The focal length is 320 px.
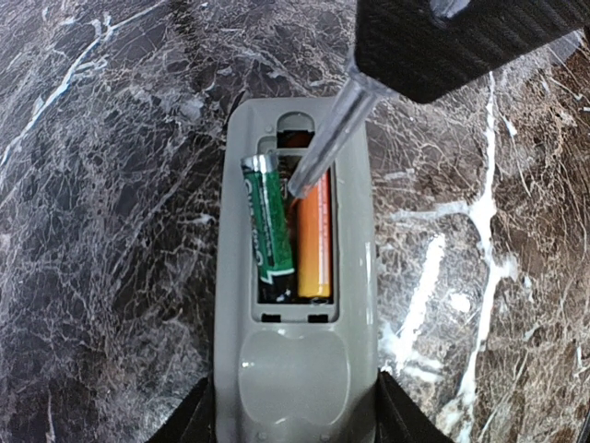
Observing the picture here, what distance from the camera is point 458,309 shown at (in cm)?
10.6

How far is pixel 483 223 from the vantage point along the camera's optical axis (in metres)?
0.116

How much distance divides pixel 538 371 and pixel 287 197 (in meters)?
0.134

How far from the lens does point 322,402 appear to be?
0.246 feet

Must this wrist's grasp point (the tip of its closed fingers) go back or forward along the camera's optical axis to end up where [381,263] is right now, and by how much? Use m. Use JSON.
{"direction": "forward", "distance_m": 0.018}

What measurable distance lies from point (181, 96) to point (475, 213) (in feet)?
0.450

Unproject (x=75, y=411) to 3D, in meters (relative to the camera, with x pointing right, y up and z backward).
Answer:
(-0.084, -0.074, -0.090)

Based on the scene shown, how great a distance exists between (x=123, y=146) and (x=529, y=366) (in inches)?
7.91

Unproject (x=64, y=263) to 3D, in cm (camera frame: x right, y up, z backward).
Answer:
(-9.1, -1.7, -10.6)

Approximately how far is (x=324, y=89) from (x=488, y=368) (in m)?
0.137

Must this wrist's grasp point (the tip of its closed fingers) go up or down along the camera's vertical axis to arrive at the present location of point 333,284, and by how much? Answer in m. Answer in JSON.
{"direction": "up", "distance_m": 0.036}

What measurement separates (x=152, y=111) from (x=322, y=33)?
0.302 ft

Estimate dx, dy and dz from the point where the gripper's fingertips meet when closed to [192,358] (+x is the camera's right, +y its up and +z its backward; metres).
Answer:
(-0.035, 0.007, -0.007)

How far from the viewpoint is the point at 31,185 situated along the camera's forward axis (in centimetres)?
11.5

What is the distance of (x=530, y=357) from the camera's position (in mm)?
101

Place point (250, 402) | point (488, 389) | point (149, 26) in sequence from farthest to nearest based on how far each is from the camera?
point (149, 26) > point (488, 389) > point (250, 402)

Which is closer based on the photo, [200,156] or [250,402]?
[250,402]

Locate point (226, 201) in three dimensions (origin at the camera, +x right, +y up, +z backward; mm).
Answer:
(-19, 7, -97)

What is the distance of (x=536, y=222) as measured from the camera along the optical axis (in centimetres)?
11.8

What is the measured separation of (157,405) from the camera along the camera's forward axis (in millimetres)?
94

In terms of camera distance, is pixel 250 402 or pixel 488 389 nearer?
pixel 250 402

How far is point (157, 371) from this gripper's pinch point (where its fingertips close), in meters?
0.049

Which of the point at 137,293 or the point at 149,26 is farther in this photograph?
the point at 149,26

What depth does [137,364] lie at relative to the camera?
9.7 cm

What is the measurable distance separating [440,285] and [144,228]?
4.49 inches

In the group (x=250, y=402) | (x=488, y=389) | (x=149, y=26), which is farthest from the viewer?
(x=149, y=26)

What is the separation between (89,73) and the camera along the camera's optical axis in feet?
0.435
